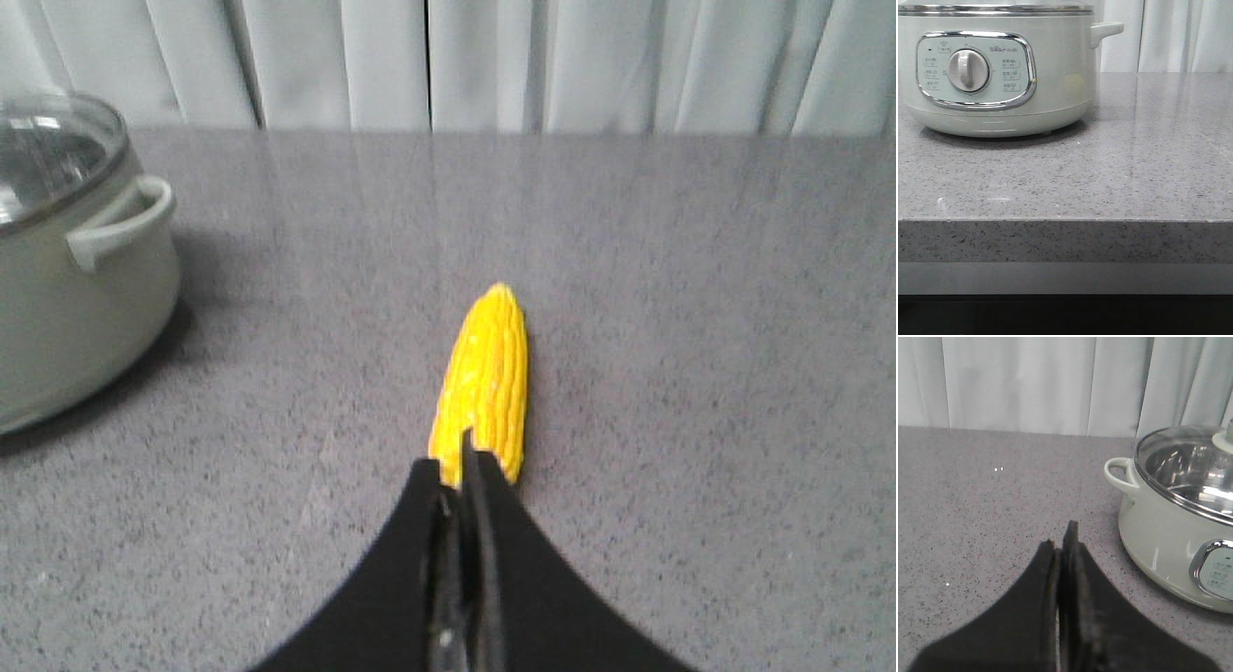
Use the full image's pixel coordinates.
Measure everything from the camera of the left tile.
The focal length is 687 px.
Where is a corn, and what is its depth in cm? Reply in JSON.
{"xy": [485, 378], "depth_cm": 38.8}
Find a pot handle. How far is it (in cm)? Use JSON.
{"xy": [119, 224], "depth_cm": 38.3}
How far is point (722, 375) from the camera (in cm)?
45.2
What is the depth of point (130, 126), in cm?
79.7
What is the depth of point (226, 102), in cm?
77.1
